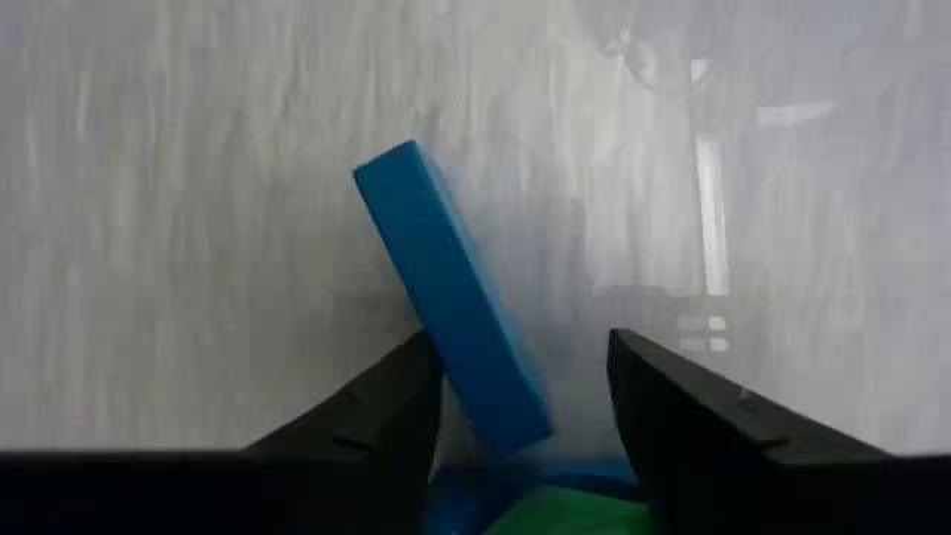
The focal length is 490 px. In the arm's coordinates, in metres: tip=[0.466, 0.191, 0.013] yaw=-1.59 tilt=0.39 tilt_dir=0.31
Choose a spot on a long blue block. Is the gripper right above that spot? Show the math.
Long blue block: at (452, 297)
Spot straight below the gripper: (523, 350)
Offset right in the image ≈ -0.013 m
Offset up in the image ≈ 0.012 m
Image right, in the arm's axes = (cos(yaw), sin(yaw)) = (cos(-1.59), sin(-1.59)) = (-0.019, -1.000)
Image up, in the arm's axes = (-sin(yaw), cos(yaw)) = (1.000, -0.019)
Move = offset right × image right + offset up × image up = -0.013 × (-0.019, -1.000) + 0.012 × (1.000, -0.019) = (0.012, 0.013) m
New position = tip + move = (0.466, 0.191) + (0.012, 0.013) = (0.478, 0.204) m
Length of the move = √(0.012² + 0.013²) = 0.018 m
Lined up (within 0.02 m)? 0.018 < 0.02, so yes
